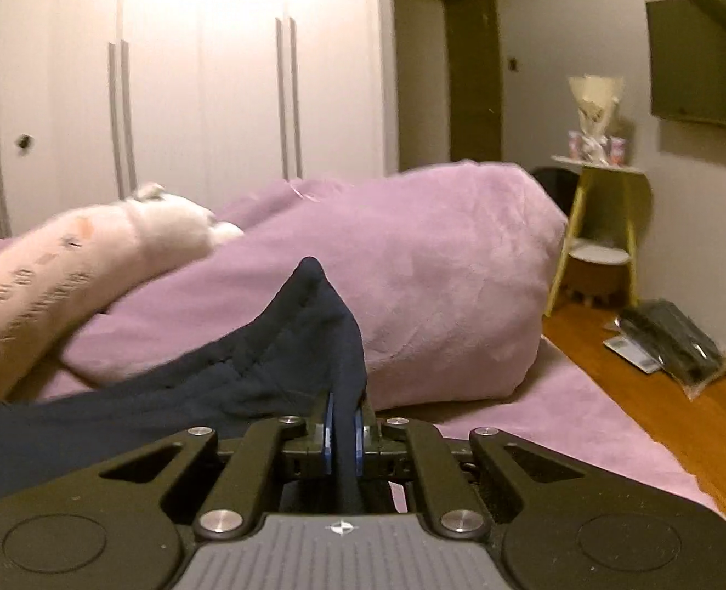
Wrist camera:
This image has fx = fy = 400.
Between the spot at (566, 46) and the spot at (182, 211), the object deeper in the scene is the spot at (566, 46).
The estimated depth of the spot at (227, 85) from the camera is 1.59 metres.
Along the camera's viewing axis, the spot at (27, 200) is 1.57 metres out.
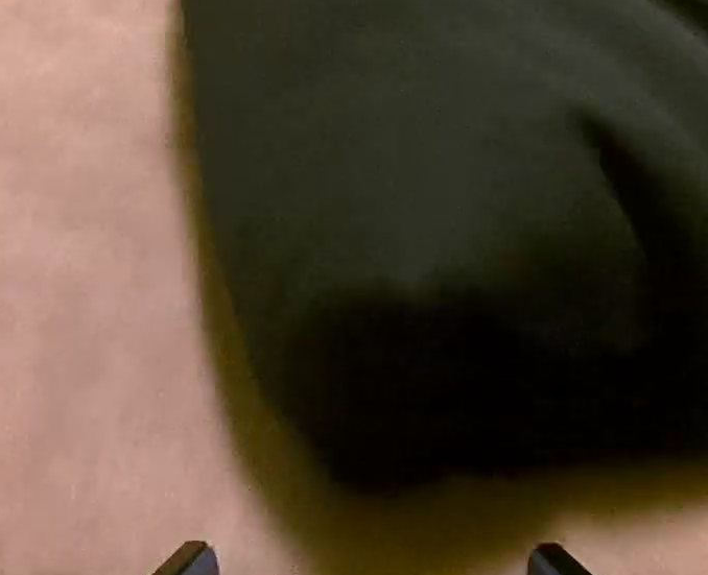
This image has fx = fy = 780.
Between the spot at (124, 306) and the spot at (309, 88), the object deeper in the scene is the spot at (124, 306).
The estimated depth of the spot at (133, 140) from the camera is 0.29 metres.
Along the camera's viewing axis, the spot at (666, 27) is 0.15 metres out.
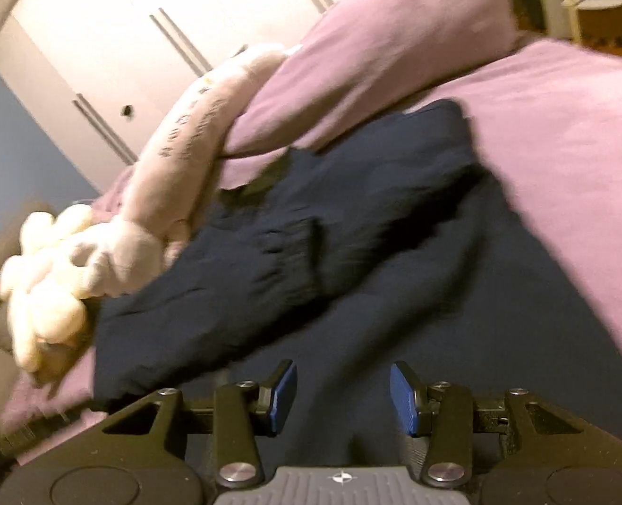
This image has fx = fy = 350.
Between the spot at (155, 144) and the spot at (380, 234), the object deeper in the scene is the spot at (155, 144).
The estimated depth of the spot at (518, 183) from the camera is 0.26 metres.
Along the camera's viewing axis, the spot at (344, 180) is 0.38 metres out.
